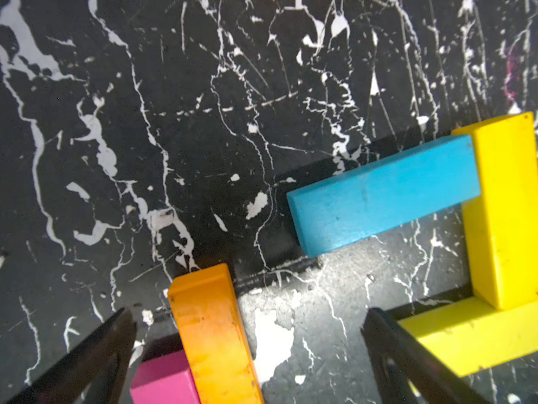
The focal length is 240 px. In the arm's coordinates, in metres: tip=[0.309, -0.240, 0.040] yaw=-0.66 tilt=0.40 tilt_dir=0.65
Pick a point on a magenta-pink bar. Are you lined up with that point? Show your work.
Magenta-pink bar: at (163, 379)
Going straight down, the gripper lands at: (246, 286)
Offset right in the picture ≈ -0.041 m
Offset up in the picture ≈ -0.035 m
Picture right, in the arm's axes = (cos(yaw), sin(yaw)) = (cos(-0.66), sin(-0.66)) = (0.790, -0.613)
Picture up, in the arm's axes = (-sin(yaw), cos(yaw)) = (0.613, 0.790)
Move = offset right × picture right + offset up × picture up = -0.041 × (0.790, -0.613) + (-0.035) × (0.613, 0.790) = (-0.054, -0.003) m
Target = tip + move = (0.309, -0.240) + (-0.054, -0.003) = (0.255, -0.243) m
Distance to move = √((-0.054)² + (-0.003)²) = 0.054 m
Lined up (within 0.02 m)? 0.054 ≥ 0.02, so no
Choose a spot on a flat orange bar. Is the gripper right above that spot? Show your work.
Flat orange bar: at (214, 332)
Going straight down, the gripper lands at: (246, 286)
Offset right in the picture ≈ -0.017 m
Offset up in the picture ≈ -0.013 m
Picture right, in the arm's axes = (cos(yaw), sin(yaw)) = (cos(-0.66), sin(-0.66)) = (0.790, -0.613)
Picture up, in the arm's axes = (-sin(yaw), cos(yaw)) = (0.613, 0.790)
Move = offset right × picture right + offset up × picture up = -0.017 × (0.790, -0.613) + (-0.013) × (0.613, 0.790) = (-0.021, 0.000) m
Target = tip + move = (0.309, -0.240) + (-0.021, 0.000) = (0.288, -0.240) m
Distance to move = √((-0.021)² + 0.000²) = 0.021 m
Lined up (within 0.02 m)? 0.021 ≥ 0.02, so no
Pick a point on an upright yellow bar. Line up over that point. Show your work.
Upright yellow bar: at (506, 208)
Going straight down, the gripper lands at: (246, 286)
Offset right in the picture ≈ 0.125 m
Offset up in the picture ≈ 0.040 m
Picture right, in the arm's axes = (cos(yaw), sin(yaw)) = (cos(-0.66), sin(-0.66)) = (0.790, -0.613)
Picture up, in the arm's axes = (-sin(yaw), cos(yaw)) = (0.613, 0.790)
Move = offset right × picture right + offset up × picture up = 0.125 × (0.790, -0.613) + 0.040 × (0.613, 0.790) = (0.123, -0.045) m
Target = tip + move = (0.309, -0.240) + (0.123, -0.045) = (0.432, -0.285) m
Distance to move = √(0.123² + (-0.045)²) = 0.131 m
Lined up already (within 0.02 m)? 0.131 ≥ 0.02, so no
